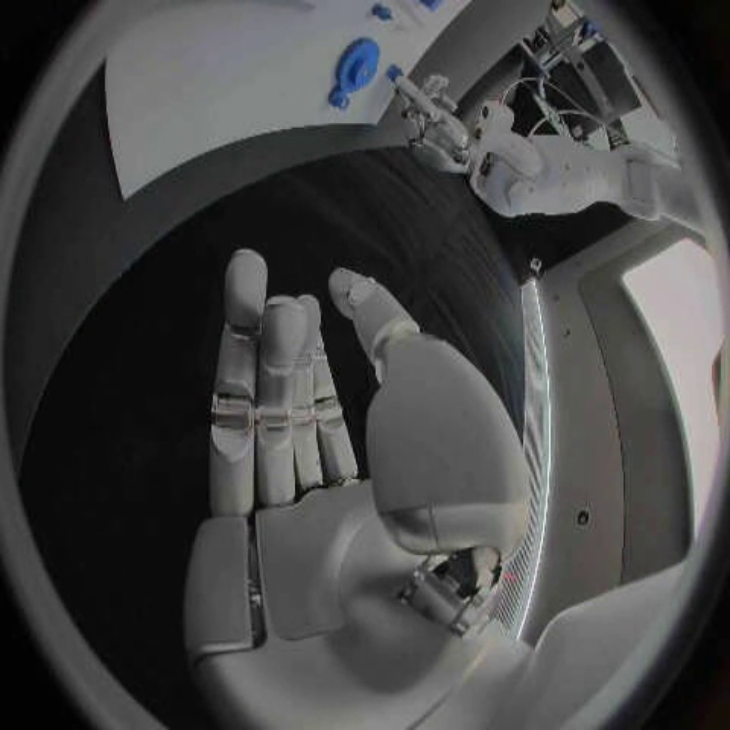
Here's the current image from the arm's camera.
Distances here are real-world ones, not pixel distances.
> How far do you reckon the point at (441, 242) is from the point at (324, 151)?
Approximately 1148 millimetres.
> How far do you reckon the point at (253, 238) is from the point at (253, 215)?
Approximately 79 millimetres.
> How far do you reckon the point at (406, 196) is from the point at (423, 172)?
Approximately 473 millimetres.
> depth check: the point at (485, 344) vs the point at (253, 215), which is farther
My answer is the point at (485, 344).
